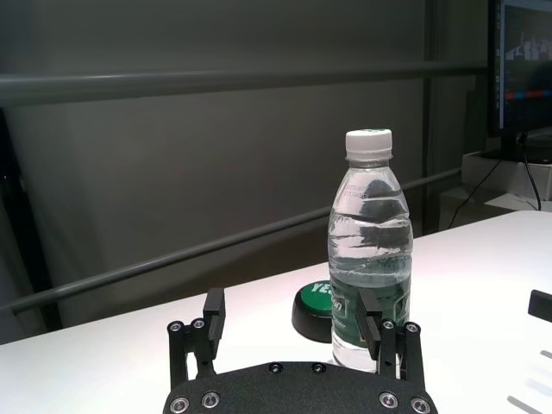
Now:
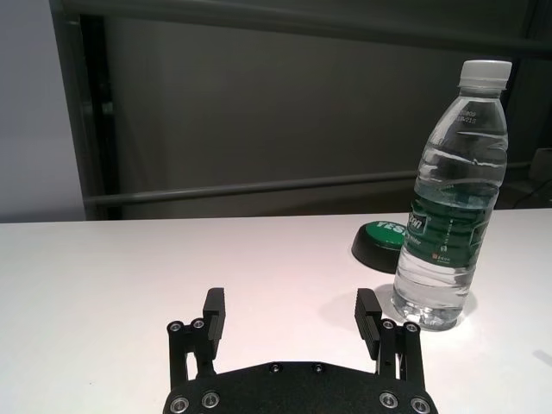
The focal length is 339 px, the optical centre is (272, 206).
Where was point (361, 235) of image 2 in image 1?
[298, 305]
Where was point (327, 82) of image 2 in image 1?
[254, 128]
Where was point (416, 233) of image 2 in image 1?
[339, 315]
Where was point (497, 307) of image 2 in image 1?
[445, 362]
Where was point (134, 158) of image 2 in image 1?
[60, 242]
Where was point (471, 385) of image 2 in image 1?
out of view
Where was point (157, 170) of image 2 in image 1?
[90, 249]
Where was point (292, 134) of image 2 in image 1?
[229, 185]
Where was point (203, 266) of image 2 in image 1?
[125, 382]
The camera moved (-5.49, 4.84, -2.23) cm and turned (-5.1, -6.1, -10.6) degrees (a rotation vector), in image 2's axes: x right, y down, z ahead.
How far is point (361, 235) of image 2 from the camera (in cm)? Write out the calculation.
In image 1: (298, 305)
Lens distortion: small
With the camera's turn undone = (298, 305) rotated by (5.1, 6.1, 10.6) degrees = (318, 280)
Disparity in y = 280 - 235 = 45 px
Pixels from centre = 280 - 206 = 74 px
Depth = (focal length * move down - pixels from centre * move ahead) / disparity = (339 * 4.84 - 74 * (-2.23)) / 45 = (1640.76 - (-165.02)) / 45 = 1805.78 / 45 = 40.1 cm
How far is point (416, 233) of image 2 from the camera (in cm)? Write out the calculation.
In image 1: (339, 315)
Lens distortion: small
With the camera's turn undone = (339, 315) rotated by (5.1, 6.1, 10.6) degrees = (356, 298)
Disparity in y = 298 - 233 = 65 px
Pixels from centre = 298 - 206 = 92 px
Depth = (focal length * move down - pixels from centre * move ahead) / disparity = (339 * 4.84 - 92 * (-2.23)) / 65 = (1640.76 - (-205.16)) / 65 = 1845.92 / 65 = 28.4 cm
